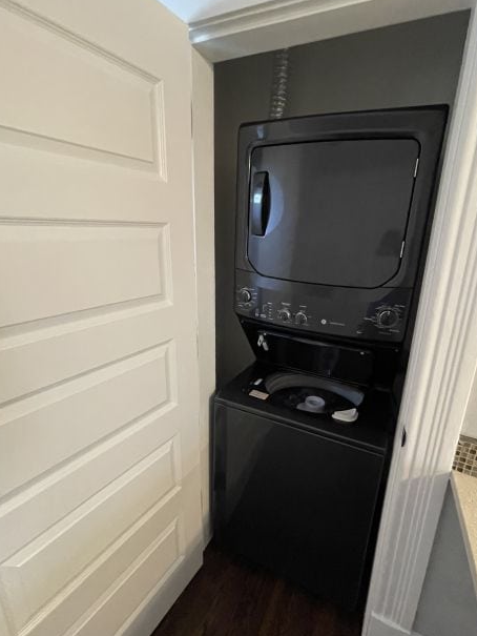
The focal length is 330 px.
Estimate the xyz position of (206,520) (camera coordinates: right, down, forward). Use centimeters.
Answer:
(-15, 94, 154)

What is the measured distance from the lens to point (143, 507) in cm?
113

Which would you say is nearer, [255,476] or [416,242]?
[416,242]

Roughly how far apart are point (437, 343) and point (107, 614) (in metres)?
1.28

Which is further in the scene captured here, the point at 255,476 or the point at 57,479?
the point at 255,476

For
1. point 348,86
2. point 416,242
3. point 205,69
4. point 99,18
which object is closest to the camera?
point 99,18

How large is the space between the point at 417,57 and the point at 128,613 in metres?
2.22

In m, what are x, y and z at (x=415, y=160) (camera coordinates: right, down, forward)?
(0.50, -0.44, 0.90)

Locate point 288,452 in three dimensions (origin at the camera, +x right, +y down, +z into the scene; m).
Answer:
(0.18, 0.49, 1.18)

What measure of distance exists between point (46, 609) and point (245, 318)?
1.01 meters

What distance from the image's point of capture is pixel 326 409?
1219 mm

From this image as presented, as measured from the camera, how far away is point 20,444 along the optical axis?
76cm

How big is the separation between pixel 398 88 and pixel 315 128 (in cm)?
55

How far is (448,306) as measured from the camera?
2.50 feet

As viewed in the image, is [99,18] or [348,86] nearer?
[99,18]

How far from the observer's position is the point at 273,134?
106 cm

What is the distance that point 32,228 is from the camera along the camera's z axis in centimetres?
72

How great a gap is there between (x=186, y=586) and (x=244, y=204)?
1597mm

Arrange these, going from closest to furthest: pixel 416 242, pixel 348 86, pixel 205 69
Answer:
1. pixel 416 242
2. pixel 205 69
3. pixel 348 86

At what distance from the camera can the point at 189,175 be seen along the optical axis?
1.09 metres

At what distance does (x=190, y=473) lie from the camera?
1349 millimetres

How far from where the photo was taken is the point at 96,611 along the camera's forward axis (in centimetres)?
102

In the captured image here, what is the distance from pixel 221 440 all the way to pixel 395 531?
2.24 ft
